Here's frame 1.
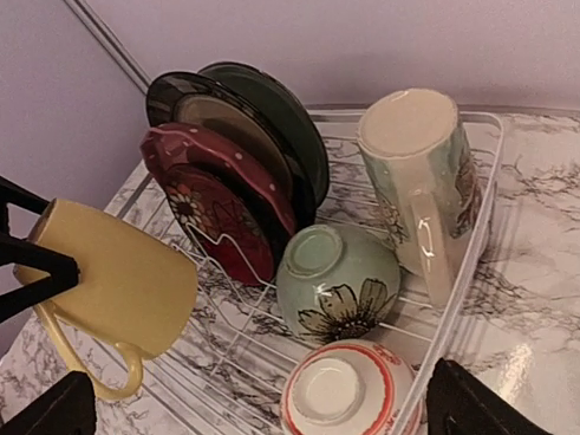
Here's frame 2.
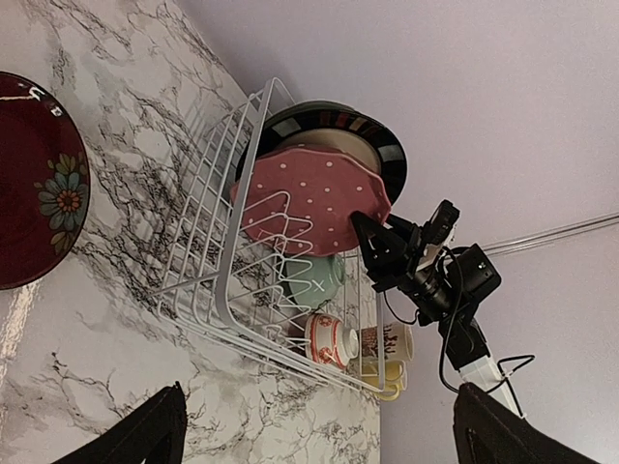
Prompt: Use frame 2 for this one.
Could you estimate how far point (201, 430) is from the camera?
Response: 0.28 meters

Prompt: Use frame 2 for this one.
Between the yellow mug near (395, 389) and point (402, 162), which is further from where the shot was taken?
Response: the yellow mug near (395, 389)

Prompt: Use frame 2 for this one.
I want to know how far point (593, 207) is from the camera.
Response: 0.77 meters

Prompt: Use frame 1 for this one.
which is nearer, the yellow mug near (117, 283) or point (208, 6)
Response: the yellow mug near (117, 283)

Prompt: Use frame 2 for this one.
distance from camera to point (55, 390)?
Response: 0.17 meters

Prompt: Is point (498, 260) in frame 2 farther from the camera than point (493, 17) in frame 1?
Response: yes

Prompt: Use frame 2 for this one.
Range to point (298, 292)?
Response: 0.47 meters

